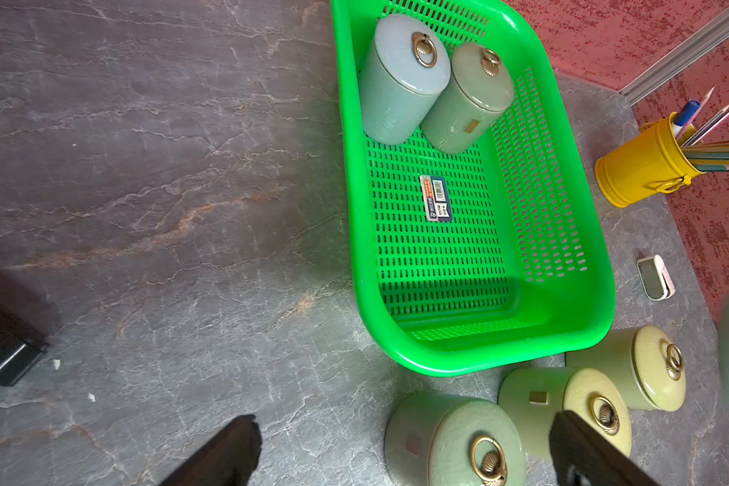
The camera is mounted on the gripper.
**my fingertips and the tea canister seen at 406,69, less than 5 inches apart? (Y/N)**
N

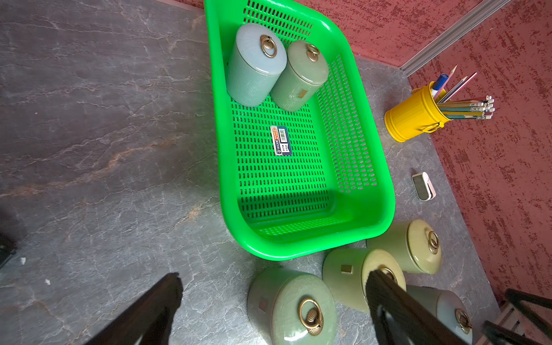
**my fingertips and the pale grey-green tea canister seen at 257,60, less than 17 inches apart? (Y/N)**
Y

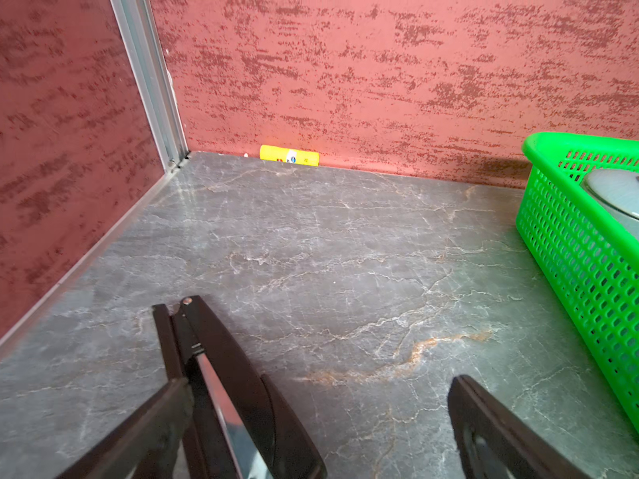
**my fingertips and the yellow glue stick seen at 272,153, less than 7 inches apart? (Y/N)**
N

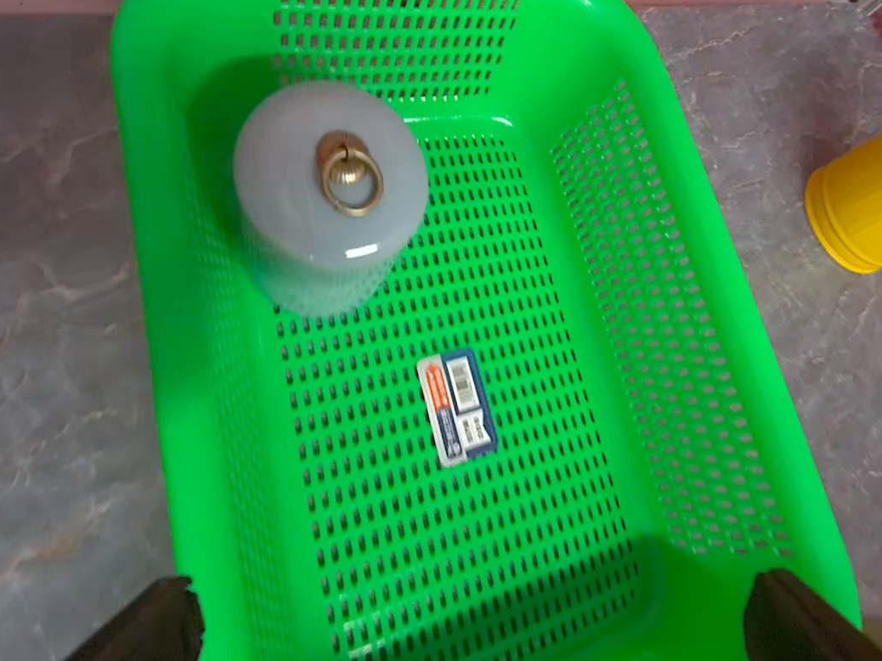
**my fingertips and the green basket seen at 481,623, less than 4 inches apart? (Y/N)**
N

